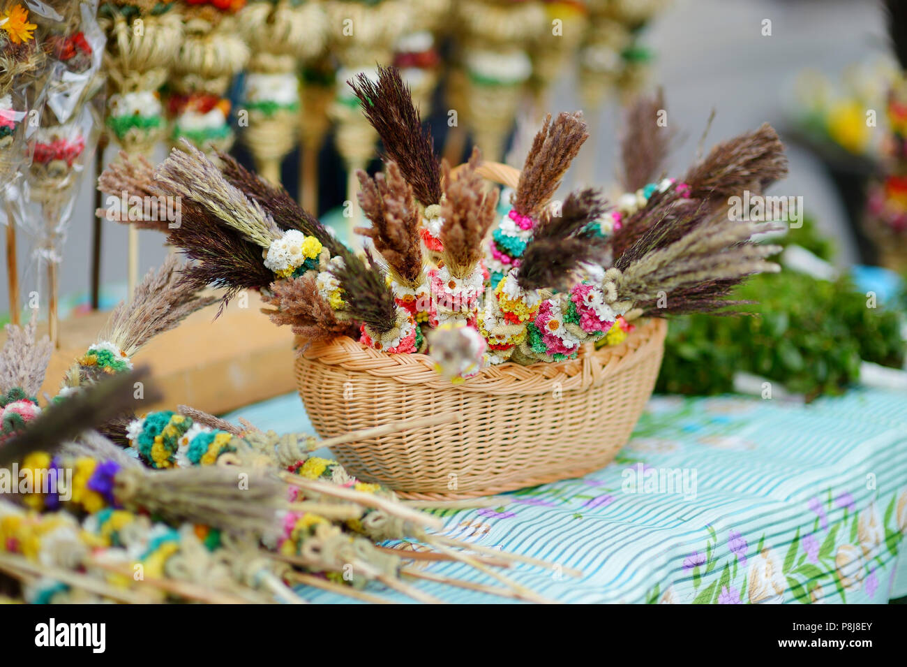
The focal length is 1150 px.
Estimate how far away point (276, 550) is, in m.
1.009
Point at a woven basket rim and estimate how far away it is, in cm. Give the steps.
Pixel: (489, 375)
Endpoints: (307, 358), (661, 334)
Size in the image = √((661 − 307)² + (358 − 334)²) = 355 px
Actual size ≈ 36.2 cm
Depth = focal length × actual size ÷ size in the image = 1150 × 36.2 ÷ 355 = 117.3 cm
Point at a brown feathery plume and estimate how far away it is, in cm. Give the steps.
Pixel: (695, 262)
Endpoints: (617, 288), (774, 228)
Size in the image = √((774 − 617)² + (288 − 228)²) = 168 px
Actual size ≈ 16.0 cm
Depth = focal length × actual size ÷ size in the image = 1150 × 16.0 ÷ 168 = 109.5 cm
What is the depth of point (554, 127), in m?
1.129
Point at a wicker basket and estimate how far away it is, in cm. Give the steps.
Pixel: (492, 409)
Endpoints: (312, 420), (644, 404)
Size in the image = √((644 − 312)² + (420 − 404)²) = 332 px
Actual size ≈ 34.6 cm
Depth = focal length × actual size ÷ size in the image = 1150 × 34.6 ÷ 332 = 119.8 cm
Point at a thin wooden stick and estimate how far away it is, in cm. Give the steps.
Pixel: (365, 573)
Endpoints: (269, 552), (440, 602)
Size in the image = √((440 − 269)² + (602 − 552)²) = 178 px
Actual size ≈ 15.3 cm
Depth = focal length × actual size ÷ size in the image = 1150 × 15.3 ÷ 178 = 98.8 cm
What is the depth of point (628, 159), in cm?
148.3
